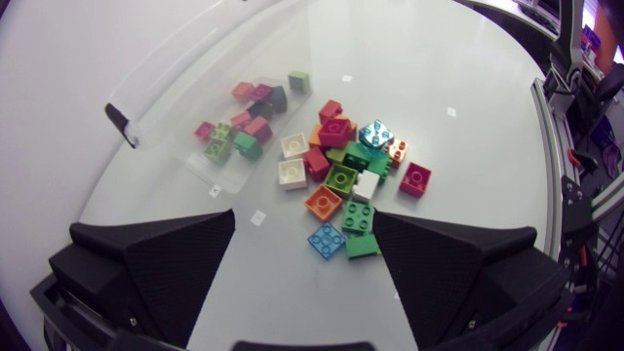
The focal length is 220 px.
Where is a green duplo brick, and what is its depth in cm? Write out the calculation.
Pixel: (217, 151)
Edges: (213, 161), (224, 139)
Apparent size = √((224 - 213)² + (161 - 139)²) = 25 px
True size ≈ 2.7 cm
Distance = focal length · true size / apparent size = 220 · 2.7 / 25 = 23.8 cm
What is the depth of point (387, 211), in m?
0.247
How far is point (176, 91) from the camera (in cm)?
29.5
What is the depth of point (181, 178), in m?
0.334
